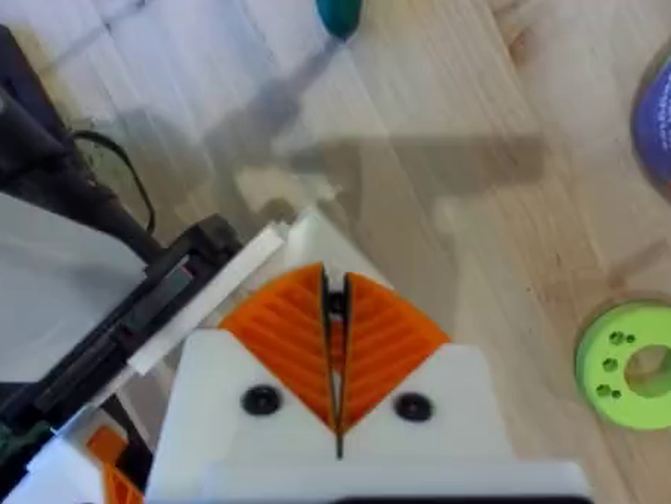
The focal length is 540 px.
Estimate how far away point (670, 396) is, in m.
0.36
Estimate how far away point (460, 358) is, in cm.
13.2
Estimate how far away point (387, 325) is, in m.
0.15
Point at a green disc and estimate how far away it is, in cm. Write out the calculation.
Position in the image: (649, 401)
Edge pixels: (647, 302), (647, 429)
Apparent size = 429 - 302 = 127 px
Physical size ≈ 8.9 cm
Depth = focal length · physical size / apparent size = 540 · 8.9 / 127 = 37.8 cm
